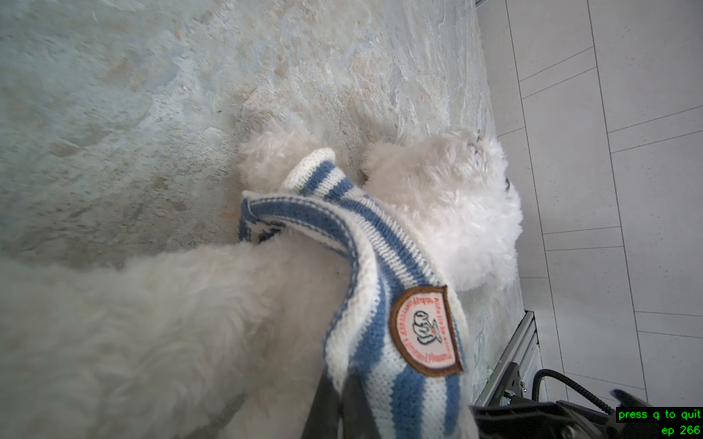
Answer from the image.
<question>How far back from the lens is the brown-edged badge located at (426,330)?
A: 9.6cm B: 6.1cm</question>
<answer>A</answer>
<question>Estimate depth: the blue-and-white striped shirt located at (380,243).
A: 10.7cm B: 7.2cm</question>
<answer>A</answer>
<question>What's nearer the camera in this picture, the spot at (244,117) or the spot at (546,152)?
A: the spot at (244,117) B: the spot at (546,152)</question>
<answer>A</answer>
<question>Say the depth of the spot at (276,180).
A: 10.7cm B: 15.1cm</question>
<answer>B</answer>
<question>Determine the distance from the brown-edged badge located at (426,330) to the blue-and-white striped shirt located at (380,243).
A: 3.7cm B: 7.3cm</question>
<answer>A</answer>
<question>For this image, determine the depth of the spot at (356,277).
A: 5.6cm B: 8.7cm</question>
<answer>B</answer>
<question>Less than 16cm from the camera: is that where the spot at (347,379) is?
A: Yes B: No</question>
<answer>A</answer>
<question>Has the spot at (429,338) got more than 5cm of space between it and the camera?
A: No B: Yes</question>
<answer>B</answer>
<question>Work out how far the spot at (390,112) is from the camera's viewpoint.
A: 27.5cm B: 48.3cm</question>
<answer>A</answer>
